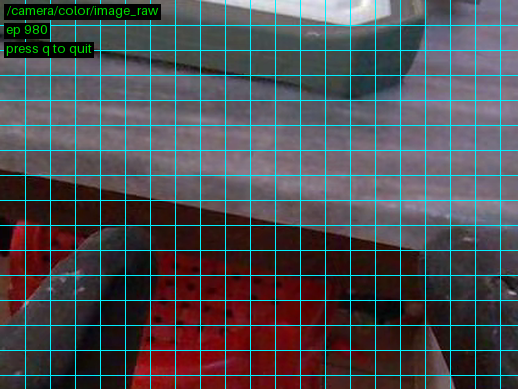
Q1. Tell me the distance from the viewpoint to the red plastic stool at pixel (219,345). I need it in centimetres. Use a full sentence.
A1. From the look of it, the red plastic stool at pixel (219,345) is 37.1 centimeters from the camera.

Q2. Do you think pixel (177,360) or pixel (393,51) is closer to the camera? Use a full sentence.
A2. In the depth comparison of pixel (177,360) and pixel (393,51), the closer one is pixel (393,51).

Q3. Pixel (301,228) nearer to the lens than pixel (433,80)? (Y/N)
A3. Y

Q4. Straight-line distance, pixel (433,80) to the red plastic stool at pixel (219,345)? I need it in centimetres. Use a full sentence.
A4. The 3D distance between pixel (433,80) and the red plastic stool at pixel (219,345) comes to 26.3 centimeters.

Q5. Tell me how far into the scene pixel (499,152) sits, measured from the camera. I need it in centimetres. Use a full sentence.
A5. The range from the camera to pixel (499,152) is 15.4 centimeters.

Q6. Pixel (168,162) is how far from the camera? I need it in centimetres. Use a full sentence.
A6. Relative to the camera, pixel (168,162) sits at a depth of 14.1 centimeters.

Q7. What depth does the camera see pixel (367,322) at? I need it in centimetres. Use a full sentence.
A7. In this image, the depth of pixel (367,322) is roughly 89.6 centimeters.

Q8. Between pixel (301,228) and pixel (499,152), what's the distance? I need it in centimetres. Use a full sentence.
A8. The vector from pixel (301,228) to pixel (499,152) has a length of 6.9 centimeters.

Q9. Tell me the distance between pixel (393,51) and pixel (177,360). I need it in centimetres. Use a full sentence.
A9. Pixel (393,51) and pixel (177,360) are 29.1 centimeters apart.

